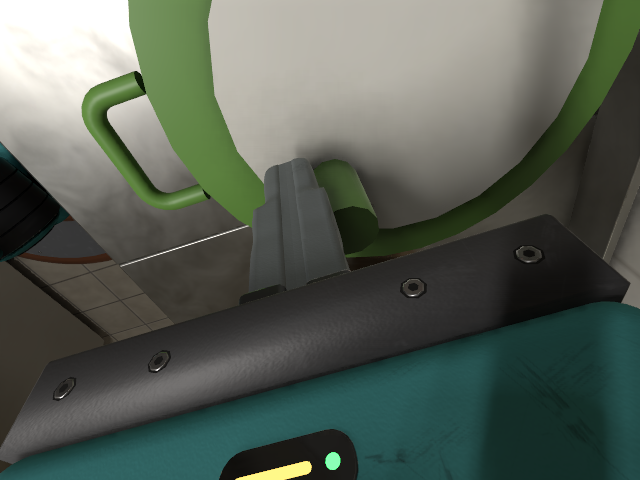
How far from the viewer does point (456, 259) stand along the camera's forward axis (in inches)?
2.45

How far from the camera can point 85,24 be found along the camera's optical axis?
0.246 meters

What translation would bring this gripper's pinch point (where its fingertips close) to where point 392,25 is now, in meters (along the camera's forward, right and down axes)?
(-0.014, 0.042, -0.061)

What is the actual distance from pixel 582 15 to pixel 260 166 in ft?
0.508

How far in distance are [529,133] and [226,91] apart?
0.500 ft

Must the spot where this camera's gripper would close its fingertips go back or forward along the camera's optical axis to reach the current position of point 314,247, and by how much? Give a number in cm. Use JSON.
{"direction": "back", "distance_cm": 5.5}

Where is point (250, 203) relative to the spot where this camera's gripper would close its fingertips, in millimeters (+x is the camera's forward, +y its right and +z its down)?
(40, -27, 6)

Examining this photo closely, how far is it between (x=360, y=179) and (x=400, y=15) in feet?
0.241

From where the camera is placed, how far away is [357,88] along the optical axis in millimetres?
149

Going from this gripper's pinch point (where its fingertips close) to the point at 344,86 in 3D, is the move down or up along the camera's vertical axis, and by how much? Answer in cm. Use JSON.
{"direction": "up", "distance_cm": 4.1}

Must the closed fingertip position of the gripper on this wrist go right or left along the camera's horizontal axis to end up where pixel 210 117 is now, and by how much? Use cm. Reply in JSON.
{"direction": "left", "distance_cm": 4.0}

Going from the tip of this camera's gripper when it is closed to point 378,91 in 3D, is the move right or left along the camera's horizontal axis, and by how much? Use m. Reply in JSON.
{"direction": "right", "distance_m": 0.039}

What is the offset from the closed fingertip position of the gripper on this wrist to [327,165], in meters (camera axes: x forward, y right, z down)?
(0.015, 0.016, -0.010)

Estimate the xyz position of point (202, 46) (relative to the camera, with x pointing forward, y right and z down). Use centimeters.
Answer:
(14.0, -4.9, -8.1)

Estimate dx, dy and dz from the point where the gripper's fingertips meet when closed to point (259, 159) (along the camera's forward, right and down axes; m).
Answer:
(0.014, -0.017, -0.013)

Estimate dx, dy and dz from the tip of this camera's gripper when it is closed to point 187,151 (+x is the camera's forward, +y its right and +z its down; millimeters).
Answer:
(17, -54, -18)

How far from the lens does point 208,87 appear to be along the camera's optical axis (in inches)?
5.91

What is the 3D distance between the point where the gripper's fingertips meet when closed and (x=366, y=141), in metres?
0.044

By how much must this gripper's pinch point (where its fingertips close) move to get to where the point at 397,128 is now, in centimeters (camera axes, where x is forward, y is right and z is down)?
(1.3, 5.0, -2.8)

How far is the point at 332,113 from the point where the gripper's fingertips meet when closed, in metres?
0.037
